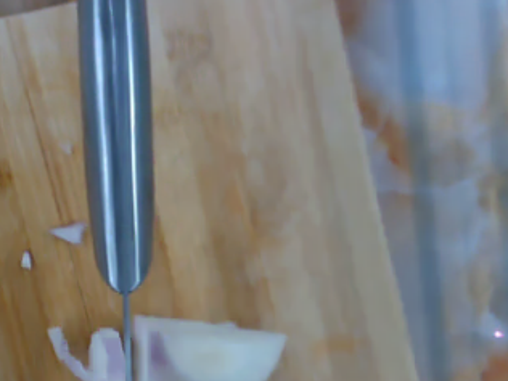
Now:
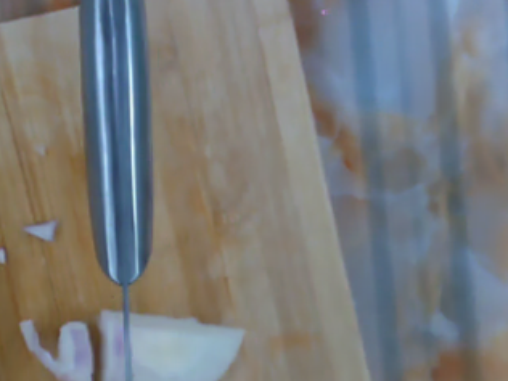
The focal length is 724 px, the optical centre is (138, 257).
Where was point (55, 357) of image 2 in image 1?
[86, 366]
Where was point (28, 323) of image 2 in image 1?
[56, 331]
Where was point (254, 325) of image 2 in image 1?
[296, 330]
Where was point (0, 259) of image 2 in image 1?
[26, 264]
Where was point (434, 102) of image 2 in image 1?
[484, 89]
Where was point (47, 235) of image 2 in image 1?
[74, 238]
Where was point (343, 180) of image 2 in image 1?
[387, 175]
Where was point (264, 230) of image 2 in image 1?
[305, 230]
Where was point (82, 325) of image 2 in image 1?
[114, 332]
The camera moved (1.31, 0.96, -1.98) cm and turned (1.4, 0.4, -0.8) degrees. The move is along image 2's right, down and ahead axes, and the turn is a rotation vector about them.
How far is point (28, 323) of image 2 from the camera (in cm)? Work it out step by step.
Match in image 1: (56, 331)
Lens distortion: small
Without the rotation = (56, 331) rotated by (-1.4, -0.4, 0.8) degrees = (49, 348)
Disparity in y = 348 - 323 = 25 px
Pixels from centre = 348 - 257 = 91 px
Depth = (focal length * move down - pixels from centre * move ahead) / disparity = (724 * 0.96 - 91 * (-1.98)) / 25 = (695.04 - (-180.18)) / 25 = 875.22 / 25 = 35.0 cm
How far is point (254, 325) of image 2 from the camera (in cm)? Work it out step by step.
Match in image 1: (296, 330)
Lens distortion: small
Without the rotation = (296, 330) rotated by (-1.4, -0.4, 0.8) degrees = (290, 350)
Disparity in x = 290 - 254 = 36 px
Pixels from centre = 290 - 138 = 152 px
Depth = (focal length * move right - pixels from centre * move ahead) / disparity = (724 * 1.31 - 152 * (-1.98)) / 36 = (948.44 - (-300.96)) / 36 = 1249.4 / 36 = 34.7 cm
